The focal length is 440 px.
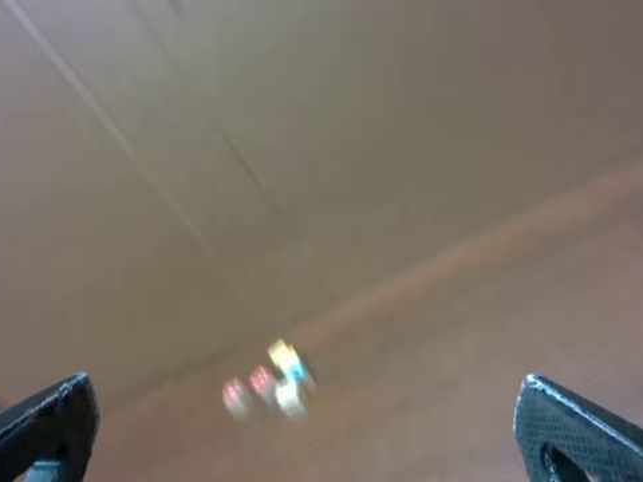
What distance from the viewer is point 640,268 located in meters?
0.484

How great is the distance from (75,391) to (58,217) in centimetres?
74.5

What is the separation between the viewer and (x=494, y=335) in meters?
0.520

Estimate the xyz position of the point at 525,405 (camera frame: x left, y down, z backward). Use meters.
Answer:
(-0.043, 0.035, -0.094)

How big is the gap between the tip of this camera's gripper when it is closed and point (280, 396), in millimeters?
535

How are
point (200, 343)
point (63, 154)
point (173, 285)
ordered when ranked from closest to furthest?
point (63, 154), point (173, 285), point (200, 343)

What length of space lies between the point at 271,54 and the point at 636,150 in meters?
0.541

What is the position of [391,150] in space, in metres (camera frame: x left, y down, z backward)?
(-0.103, -0.134, -0.648)

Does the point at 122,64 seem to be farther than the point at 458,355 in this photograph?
Yes

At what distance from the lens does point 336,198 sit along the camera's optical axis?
68.5cm

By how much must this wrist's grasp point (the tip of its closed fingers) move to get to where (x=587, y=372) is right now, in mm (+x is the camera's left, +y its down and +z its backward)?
(-258, 92, -329)

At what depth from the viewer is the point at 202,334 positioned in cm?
81.9

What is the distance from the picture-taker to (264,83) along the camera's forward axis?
0.608 meters

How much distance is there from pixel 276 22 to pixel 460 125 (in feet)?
0.960

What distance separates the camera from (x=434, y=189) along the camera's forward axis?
0.673 metres

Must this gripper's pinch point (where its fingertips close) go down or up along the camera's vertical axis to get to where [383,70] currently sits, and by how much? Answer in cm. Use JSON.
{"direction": "up", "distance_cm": 26.9}

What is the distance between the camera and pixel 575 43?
580mm

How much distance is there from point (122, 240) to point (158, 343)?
0.228 metres

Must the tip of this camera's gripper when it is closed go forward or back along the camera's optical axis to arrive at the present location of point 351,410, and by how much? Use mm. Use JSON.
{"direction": "forward", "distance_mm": 453}

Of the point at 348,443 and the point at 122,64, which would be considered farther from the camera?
the point at 122,64

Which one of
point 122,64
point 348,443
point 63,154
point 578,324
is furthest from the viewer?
point 63,154

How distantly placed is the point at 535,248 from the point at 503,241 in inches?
2.18

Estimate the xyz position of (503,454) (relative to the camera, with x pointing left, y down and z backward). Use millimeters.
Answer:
(-167, 197, -405)

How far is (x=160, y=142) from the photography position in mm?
649

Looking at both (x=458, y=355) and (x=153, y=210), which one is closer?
(x=458, y=355)

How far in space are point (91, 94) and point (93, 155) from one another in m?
0.095

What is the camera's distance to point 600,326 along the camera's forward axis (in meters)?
0.455
